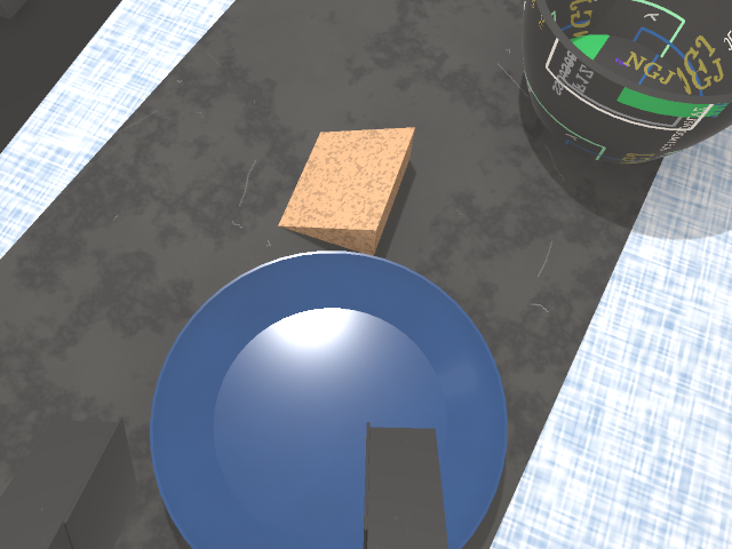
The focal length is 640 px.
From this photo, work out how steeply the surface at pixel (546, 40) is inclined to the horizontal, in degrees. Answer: 87
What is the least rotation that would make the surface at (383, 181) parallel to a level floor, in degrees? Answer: 29
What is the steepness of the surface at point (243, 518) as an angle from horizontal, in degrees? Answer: 28
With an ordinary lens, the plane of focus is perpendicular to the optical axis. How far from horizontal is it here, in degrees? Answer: 24
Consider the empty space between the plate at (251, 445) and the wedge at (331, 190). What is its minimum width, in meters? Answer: 0.009
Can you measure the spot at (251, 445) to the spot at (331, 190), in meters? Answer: 0.131
